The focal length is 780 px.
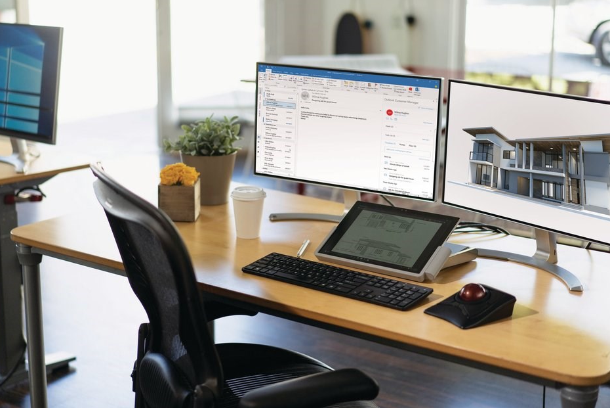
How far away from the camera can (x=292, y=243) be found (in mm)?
2096

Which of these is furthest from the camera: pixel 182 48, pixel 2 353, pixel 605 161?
pixel 182 48

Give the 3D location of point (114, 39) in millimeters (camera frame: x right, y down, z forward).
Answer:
(-1672, -1445, 6838)

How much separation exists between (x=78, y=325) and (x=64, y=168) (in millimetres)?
878

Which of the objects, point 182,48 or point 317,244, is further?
point 182,48

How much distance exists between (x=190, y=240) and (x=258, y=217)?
0.63 feet

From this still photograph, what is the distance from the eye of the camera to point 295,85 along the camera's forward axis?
2.21 meters

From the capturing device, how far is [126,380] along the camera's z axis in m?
2.85

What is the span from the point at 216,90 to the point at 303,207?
4.45 meters

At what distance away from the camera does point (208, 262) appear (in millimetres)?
1921

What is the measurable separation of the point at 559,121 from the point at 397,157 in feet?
1.50

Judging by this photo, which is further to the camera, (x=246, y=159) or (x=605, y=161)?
(x=246, y=159)

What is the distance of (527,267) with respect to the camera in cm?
193

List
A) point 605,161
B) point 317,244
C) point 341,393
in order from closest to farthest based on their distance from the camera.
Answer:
point 341,393
point 605,161
point 317,244

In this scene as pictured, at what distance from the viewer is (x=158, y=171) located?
2836mm

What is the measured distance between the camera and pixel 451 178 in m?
2.03

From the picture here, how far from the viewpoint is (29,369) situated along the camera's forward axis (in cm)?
227

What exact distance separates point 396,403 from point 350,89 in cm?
117

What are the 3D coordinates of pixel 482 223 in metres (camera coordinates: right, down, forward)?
(0.52, 0.06, 2.26)

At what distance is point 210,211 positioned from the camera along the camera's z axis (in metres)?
2.37

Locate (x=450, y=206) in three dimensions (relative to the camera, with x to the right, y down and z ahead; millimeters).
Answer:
(386, 7, 2052)

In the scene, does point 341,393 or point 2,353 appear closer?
point 341,393

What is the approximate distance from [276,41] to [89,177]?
2121 millimetres
